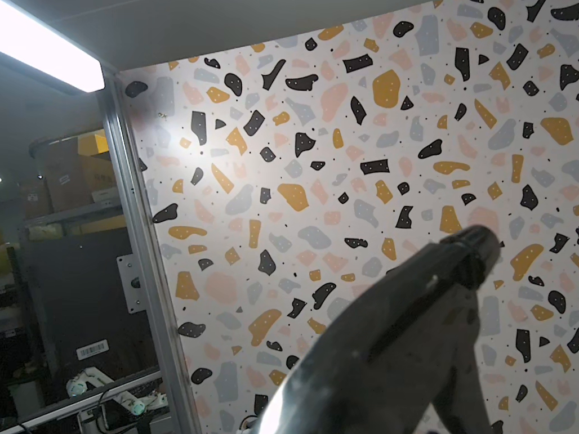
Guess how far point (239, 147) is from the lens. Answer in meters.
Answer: 0.74 meters
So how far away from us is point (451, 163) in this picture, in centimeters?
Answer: 66 centimeters
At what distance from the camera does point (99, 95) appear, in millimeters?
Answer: 745 millimeters
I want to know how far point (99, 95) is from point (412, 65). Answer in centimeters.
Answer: 56 centimeters
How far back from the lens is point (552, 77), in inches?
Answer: 25 inches
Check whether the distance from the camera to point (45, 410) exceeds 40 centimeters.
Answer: yes
